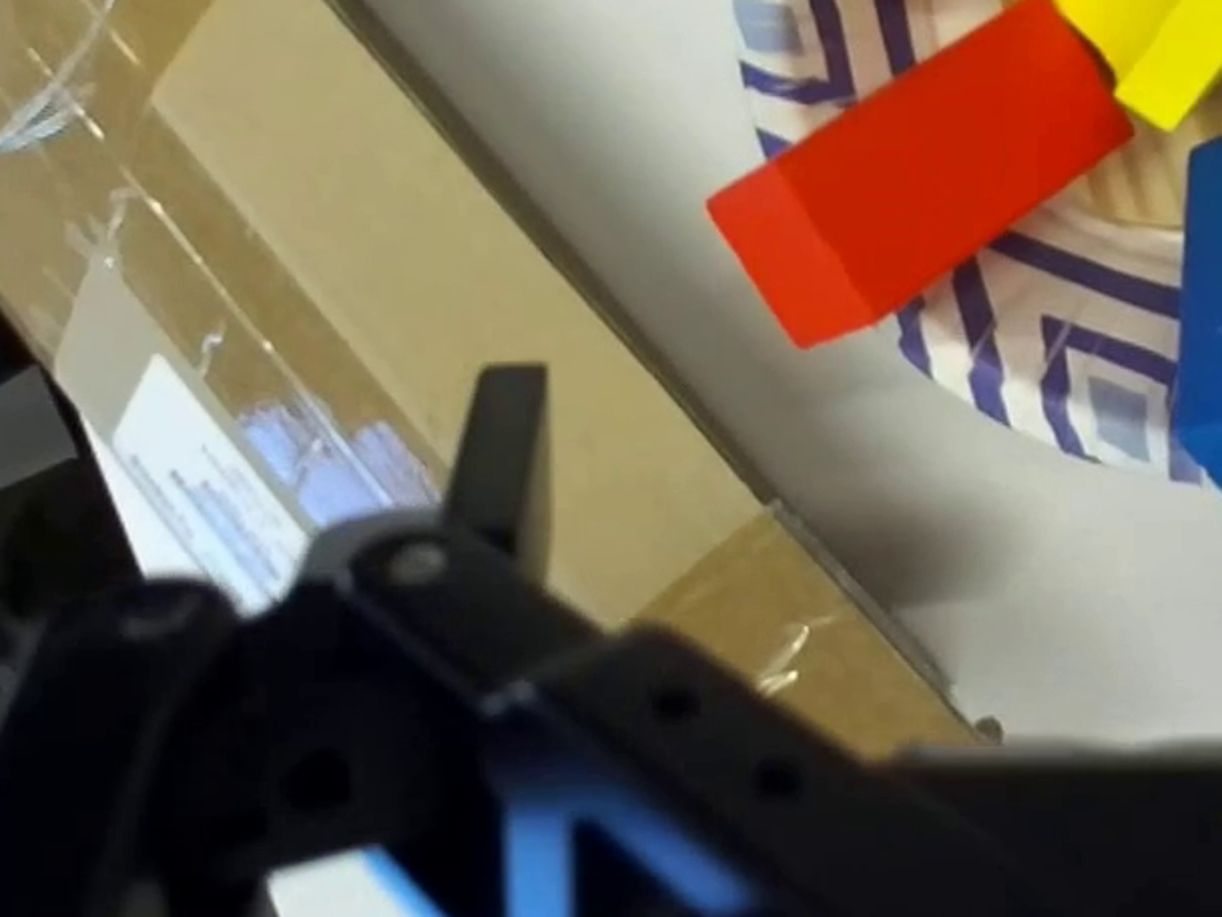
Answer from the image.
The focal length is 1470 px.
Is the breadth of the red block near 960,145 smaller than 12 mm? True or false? False
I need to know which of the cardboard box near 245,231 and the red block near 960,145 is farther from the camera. The cardboard box
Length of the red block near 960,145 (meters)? 0.064 m
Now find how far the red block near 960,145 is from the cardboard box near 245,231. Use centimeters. 14.3 cm
